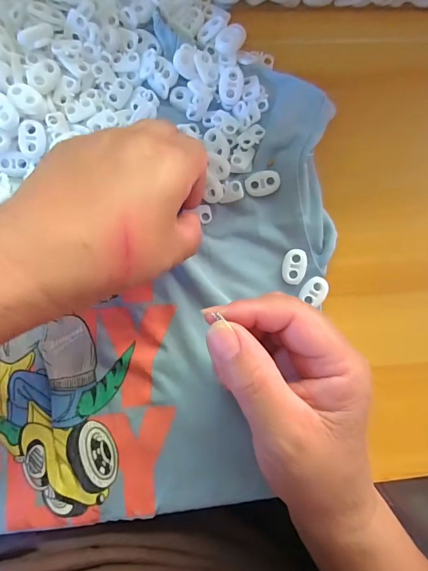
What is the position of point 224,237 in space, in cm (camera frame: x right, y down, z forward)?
(0.7, -3.1, 24.4)

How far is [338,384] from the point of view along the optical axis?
0.167 m

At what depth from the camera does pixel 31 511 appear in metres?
0.222

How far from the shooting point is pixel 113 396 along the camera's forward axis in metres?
0.232

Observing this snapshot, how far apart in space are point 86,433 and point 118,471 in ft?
0.100

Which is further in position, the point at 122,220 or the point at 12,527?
the point at 12,527

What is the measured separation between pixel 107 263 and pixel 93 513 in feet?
0.532

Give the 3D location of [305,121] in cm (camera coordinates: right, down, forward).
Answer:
(5.7, -10.2, 23.5)

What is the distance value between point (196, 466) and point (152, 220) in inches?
6.03

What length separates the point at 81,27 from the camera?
0.231 meters

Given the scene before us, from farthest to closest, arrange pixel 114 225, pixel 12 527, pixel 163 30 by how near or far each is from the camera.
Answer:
pixel 163 30, pixel 12 527, pixel 114 225

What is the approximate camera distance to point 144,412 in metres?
0.232

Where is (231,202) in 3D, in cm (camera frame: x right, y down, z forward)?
(1.2, -5.3, 24.3)

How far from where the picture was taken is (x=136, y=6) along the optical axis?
0.240 metres

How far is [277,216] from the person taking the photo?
0.242m

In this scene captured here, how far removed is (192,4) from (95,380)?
254mm

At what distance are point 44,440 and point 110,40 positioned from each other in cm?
25.1

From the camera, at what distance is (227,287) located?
24.3cm

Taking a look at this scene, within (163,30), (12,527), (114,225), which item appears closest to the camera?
(114,225)

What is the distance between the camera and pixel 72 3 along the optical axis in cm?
23.3

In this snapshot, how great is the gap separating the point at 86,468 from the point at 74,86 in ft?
0.759

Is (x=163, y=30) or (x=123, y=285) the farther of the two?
(x=163, y=30)
